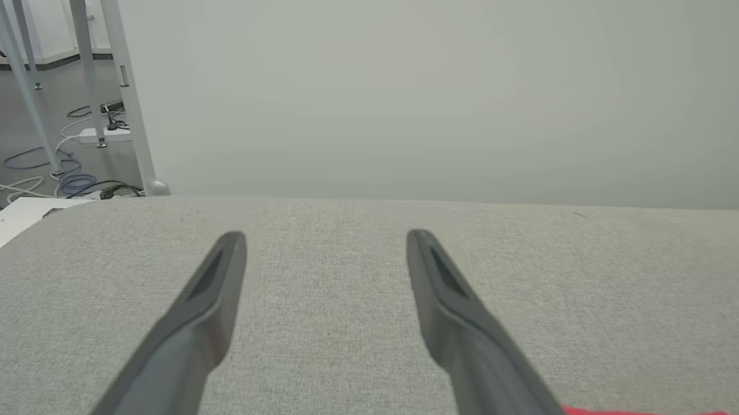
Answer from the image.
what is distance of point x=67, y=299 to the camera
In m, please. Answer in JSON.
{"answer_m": 0.300}
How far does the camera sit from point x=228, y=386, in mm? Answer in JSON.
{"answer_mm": 248}
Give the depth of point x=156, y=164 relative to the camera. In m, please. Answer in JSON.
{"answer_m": 0.719}
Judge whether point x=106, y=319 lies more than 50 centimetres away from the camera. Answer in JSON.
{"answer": false}
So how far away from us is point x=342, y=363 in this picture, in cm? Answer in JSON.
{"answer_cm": 27.2}
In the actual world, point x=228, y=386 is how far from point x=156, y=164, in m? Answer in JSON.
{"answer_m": 0.596}
